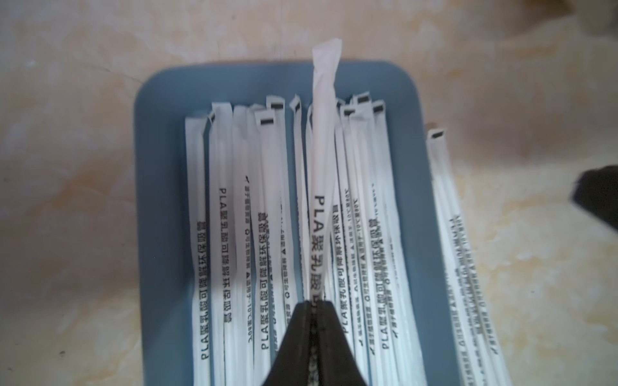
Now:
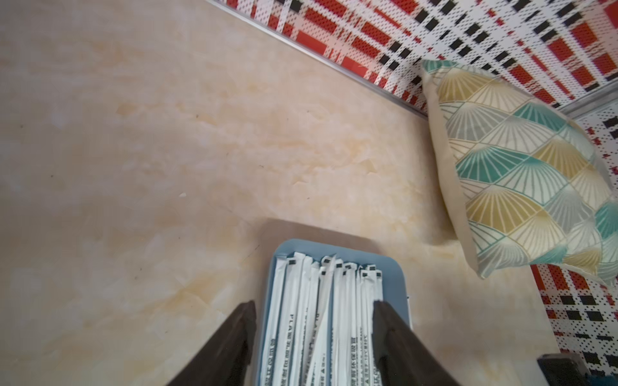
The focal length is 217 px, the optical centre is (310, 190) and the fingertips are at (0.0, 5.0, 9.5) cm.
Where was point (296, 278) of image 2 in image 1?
[222, 139]
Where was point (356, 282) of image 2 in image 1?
[334, 128]
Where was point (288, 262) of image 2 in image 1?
[208, 121]
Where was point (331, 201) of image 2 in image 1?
[278, 10]
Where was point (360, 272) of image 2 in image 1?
[340, 110]
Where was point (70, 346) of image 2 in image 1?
out of view
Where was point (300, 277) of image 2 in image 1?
[230, 136]
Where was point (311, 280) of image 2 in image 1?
[248, 136]
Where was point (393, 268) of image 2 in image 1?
[400, 88]
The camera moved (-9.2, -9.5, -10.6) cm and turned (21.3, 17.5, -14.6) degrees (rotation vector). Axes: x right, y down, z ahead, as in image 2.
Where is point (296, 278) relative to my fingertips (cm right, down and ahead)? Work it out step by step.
Same point in image 1: (222, 139)
Lens distortion: small
Without the rotation = (222, 139) rotated by (-21.3, -17.5, 14.6) degrees = (146, 186)
Disparity in x = 146 − 296 = -150 px
Pixels from centre = 146 − 310 = -164 px
Depth = (focal length × move right − pixels from centre × move ahead) ÷ disparity = (217 × (-9.2) − (-164) × (-10.6)) ÷ (-150) = (-1996.4 − 1738.4) ÷ (-150) = -3734.8 ÷ (-150) = 24.9 cm
Right of the camera ≈ -1.7 cm
Down from the camera ≈ 9.5 cm
From the fingertips = (right, down, depth) − fingertips = (-1.7, 9.5, 24.9) − (0.0, 5.0, 9.5) = (-1.7, 4.5, 15.4) cm
Between the fingers? no
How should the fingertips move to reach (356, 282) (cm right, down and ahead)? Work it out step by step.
Same point in image 1: (334, 128)
Lens distortion: small
Without the rotation = (334, 128) rotated by (-21.3, -17.5, 14.6) degrees = (272, 209)
Disparity in x = 272 − 356 = -84 px
Pixels from centre = 272 − 310 = -38 px
Depth = (focal length × move right − pixels from centre × move ahead) ÷ disparity = (217 × (-9.2) − (-38) × (-10.6)) ÷ (-84) = (-1996.4 − 402.8) ÷ (-84) = -2399.2 ÷ (-84) = 28.6 cm
Right of the camera ≈ 6.0 cm
Down from the camera ≈ 11.3 cm
From the fingertips = (right, down, depth) − fingertips = (6.0, 11.3, 28.6) − (0.0, 5.0, 9.5) = (6.0, 6.3, 19.1) cm
Between the fingers? no
